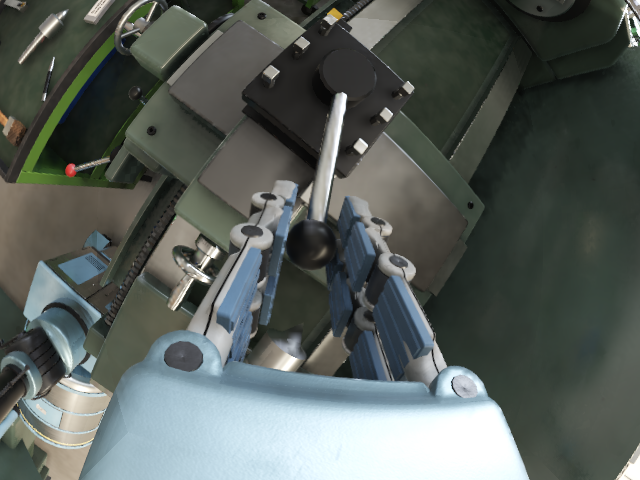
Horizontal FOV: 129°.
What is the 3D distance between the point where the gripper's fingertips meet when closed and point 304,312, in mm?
366

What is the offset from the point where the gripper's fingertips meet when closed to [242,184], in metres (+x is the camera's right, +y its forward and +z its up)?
(-0.067, 0.103, 0.053)

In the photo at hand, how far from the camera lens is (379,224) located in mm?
128

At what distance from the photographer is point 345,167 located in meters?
0.218

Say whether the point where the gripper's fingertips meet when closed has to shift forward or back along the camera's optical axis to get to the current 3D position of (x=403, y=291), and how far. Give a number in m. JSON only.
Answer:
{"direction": "back", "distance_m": 0.061}

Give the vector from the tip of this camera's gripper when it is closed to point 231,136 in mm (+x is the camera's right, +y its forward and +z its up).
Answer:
(-78, 94, 98)

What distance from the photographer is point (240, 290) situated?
0.227ft

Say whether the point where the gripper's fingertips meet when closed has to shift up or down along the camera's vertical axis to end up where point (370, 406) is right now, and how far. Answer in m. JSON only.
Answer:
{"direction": "down", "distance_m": 0.029}

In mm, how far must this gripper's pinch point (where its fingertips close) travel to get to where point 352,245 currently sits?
31

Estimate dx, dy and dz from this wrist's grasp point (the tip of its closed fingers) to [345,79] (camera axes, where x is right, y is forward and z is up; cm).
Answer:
(2.2, 2.8, 11.4)

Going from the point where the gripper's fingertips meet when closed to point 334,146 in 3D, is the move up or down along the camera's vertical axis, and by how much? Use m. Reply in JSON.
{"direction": "up", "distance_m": 0.058}

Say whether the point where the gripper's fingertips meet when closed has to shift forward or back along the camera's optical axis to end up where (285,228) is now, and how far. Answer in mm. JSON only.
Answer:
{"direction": "back", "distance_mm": 44}

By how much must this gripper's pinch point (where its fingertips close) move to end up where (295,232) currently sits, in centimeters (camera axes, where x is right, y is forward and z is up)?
(-0.8, -0.6, 0.6)

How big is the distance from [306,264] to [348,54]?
0.152 meters

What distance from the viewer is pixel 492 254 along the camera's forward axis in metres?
0.539

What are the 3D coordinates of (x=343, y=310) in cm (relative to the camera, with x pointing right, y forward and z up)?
(1.0, 11.8, -3.0)

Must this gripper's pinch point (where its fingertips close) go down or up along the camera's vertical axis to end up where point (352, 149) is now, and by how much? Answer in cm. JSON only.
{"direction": "up", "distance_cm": 6.8}

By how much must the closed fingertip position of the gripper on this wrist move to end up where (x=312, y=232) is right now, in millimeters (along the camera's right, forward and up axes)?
(0, -8, 5)
